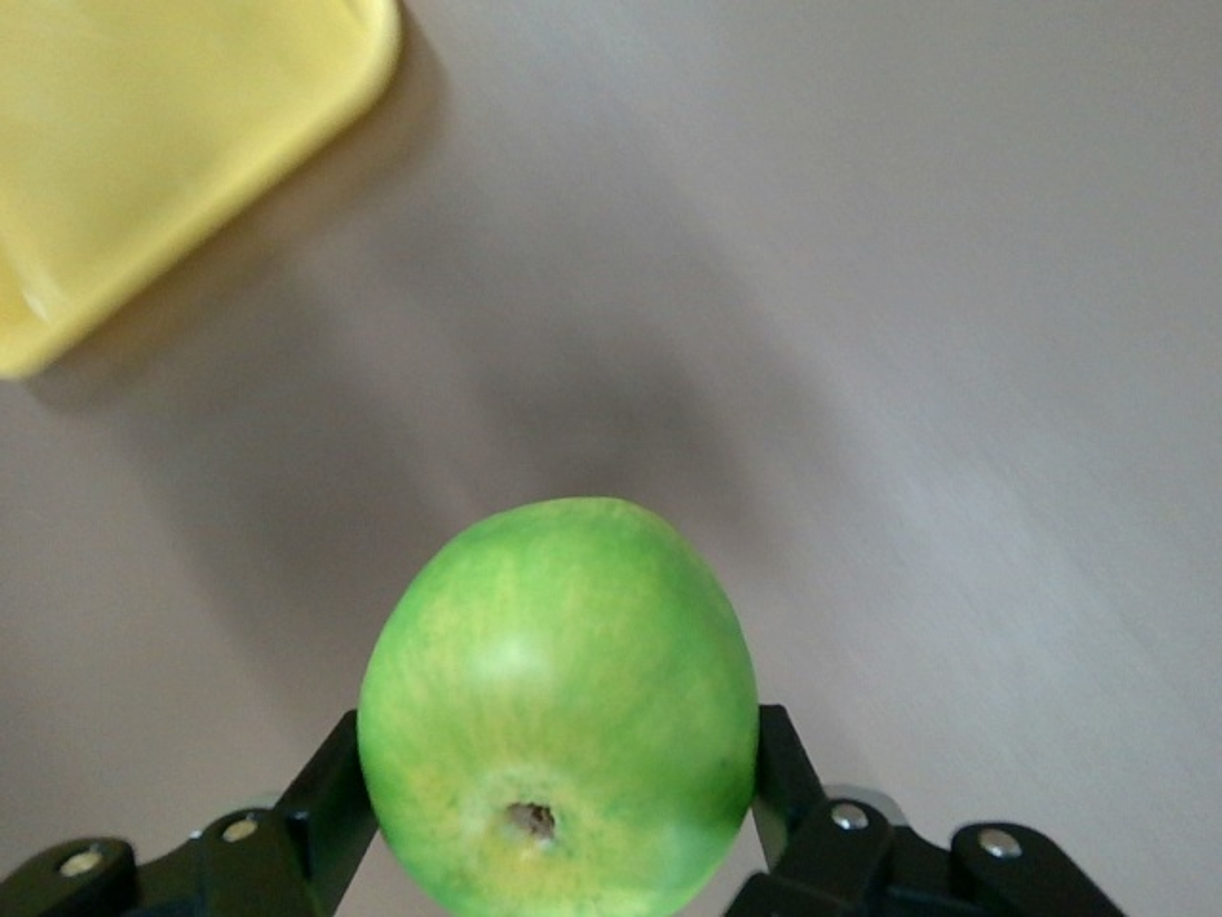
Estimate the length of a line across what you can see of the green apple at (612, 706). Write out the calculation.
Real size ~ 7.0 cm
Opposite edges: (359, 706), (757, 706)
Size in pixels = 757 - 359 = 398 px
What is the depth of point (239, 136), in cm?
32.7
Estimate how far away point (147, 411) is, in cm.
34.9
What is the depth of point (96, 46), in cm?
34.4
